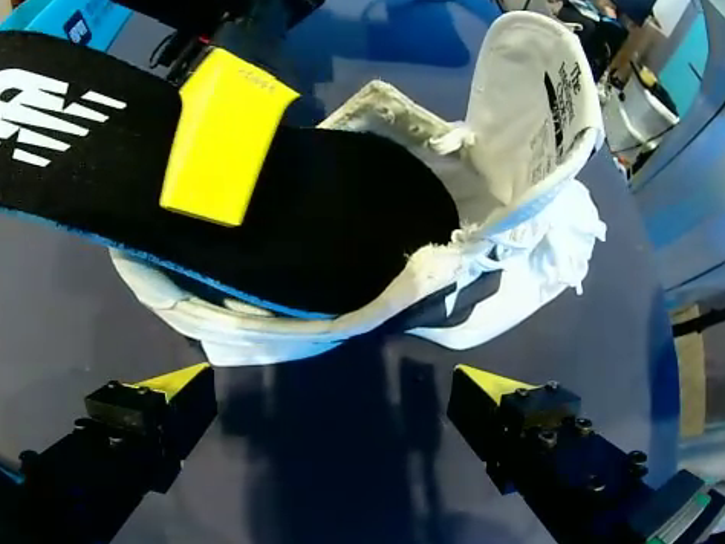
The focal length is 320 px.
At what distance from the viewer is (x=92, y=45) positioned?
9.40 inches

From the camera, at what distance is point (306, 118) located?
0.828 ft

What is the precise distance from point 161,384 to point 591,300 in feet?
0.972

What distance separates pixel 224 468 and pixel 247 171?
0.185 m

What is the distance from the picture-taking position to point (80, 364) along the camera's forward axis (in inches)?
6.60

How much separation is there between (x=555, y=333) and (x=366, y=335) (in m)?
0.148

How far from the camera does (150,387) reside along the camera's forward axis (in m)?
0.078

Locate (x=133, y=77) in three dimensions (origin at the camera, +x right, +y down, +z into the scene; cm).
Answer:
(-5.8, -4.9, 5.6)

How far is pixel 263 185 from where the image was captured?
8.6 cm

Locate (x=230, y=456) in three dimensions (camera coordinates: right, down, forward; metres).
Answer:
(-0.080, 0.118, 0.168)

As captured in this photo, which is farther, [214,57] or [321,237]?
[321,237]

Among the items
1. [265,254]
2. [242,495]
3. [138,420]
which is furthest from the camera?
[242,495]

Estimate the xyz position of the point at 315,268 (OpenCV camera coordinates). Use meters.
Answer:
(-0.014, -0.001, 0.095)

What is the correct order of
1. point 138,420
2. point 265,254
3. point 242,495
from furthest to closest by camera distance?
point 242,495, point 265,254, point 138,420

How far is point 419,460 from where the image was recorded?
180mm

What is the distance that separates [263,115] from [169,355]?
179mm

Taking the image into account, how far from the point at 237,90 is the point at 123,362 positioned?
0.207 meters

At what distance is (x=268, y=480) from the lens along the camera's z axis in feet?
0.546

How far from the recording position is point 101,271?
0.192m

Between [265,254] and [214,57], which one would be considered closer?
[214,57]

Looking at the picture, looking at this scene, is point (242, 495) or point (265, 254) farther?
point (242, 495)

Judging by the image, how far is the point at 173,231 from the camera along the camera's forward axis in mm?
69

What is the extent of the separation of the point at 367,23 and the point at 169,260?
397 mm
